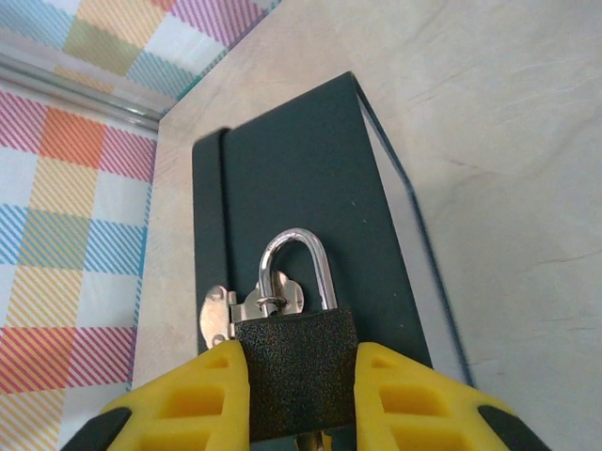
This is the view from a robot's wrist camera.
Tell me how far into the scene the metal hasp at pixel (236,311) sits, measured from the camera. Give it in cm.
Around 12.6 cm.
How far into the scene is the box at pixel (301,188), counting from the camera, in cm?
Maybe 13.2 cm.
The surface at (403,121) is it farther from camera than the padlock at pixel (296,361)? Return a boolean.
true
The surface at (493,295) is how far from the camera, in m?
That's 0.195 m.
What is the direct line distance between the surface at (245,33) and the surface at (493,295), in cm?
Best guess: 45.0 cm.
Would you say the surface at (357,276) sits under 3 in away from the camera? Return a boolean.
false
